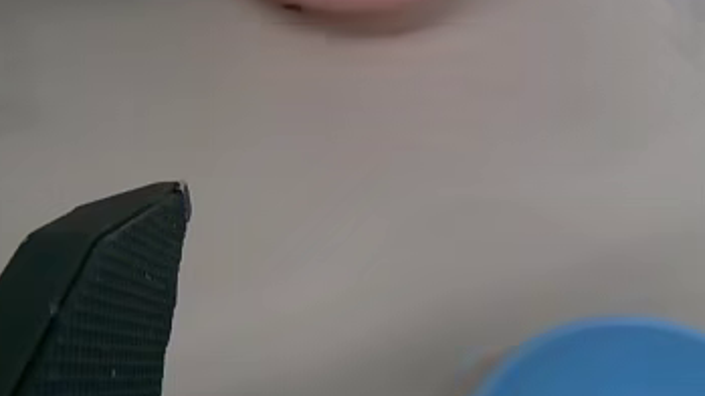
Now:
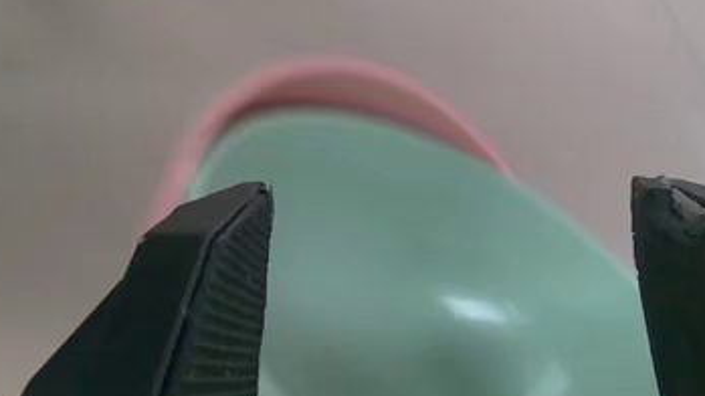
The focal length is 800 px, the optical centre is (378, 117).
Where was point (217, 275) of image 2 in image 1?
on the gripper
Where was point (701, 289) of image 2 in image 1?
on the gripper
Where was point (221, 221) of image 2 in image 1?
on the gripper
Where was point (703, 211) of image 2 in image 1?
on the gripper
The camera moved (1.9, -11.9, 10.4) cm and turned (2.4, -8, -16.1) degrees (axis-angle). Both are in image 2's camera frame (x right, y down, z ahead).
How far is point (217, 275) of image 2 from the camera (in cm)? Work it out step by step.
In image 1: it moves with the camera, so can't triangulate
Depth by eye ≈ 7.3 cm
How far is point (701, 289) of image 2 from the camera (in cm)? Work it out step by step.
In image 1: it moves with the camera, so can't triangulate
Depth by eye ≈ 7.8 cm
